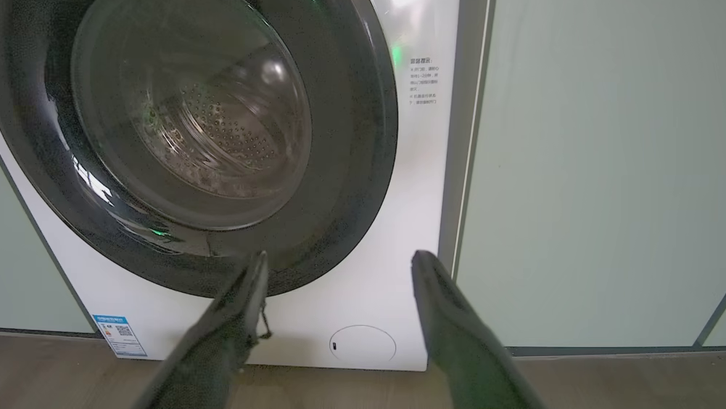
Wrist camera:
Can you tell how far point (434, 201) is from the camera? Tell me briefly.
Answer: Point (434, 201) sits 47.4 cm from the camera.
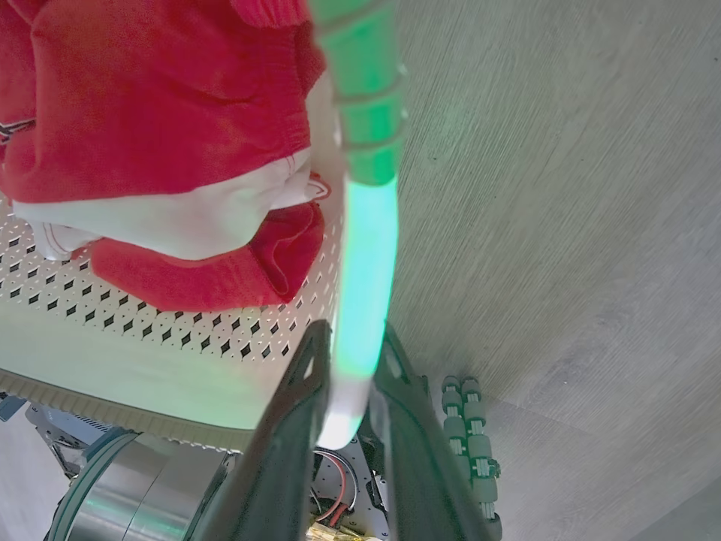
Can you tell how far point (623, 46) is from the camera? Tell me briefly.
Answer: Point (623, 46) sits 30.3 cm from the camera.
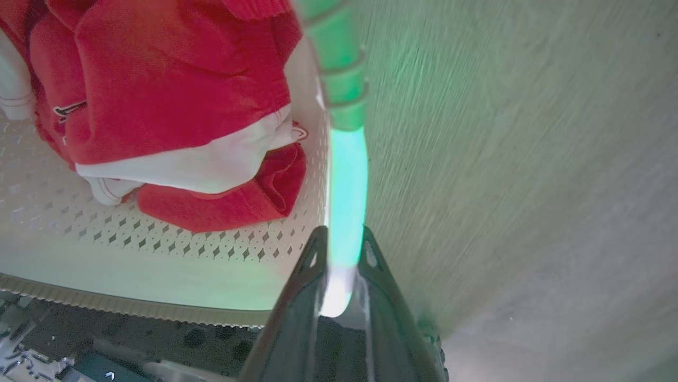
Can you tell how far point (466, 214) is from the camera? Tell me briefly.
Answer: Point (466, 214) sits 28.4 cm from the camera.
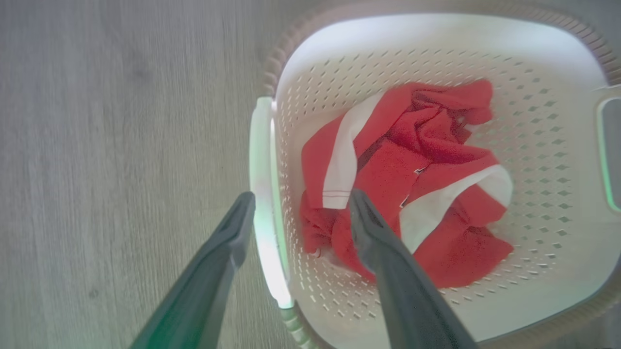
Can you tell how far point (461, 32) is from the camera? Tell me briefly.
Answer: Point (461, 32) sits 18.5 cm from the camera.
